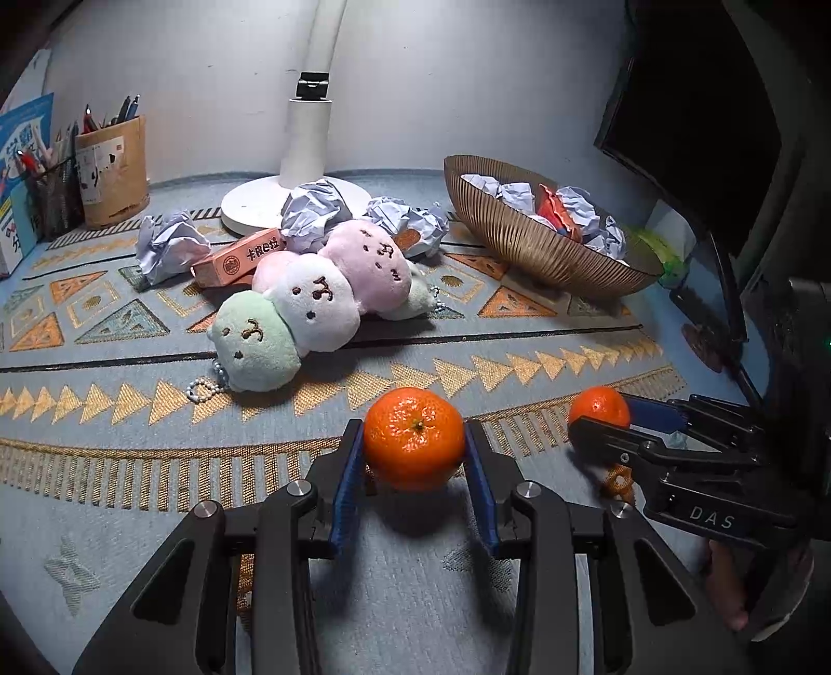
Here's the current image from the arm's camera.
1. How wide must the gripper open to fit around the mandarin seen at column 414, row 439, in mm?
35 millimetres
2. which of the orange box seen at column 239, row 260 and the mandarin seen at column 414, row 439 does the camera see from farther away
the orange box
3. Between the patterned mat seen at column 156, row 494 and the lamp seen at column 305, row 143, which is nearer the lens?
the patterned mat
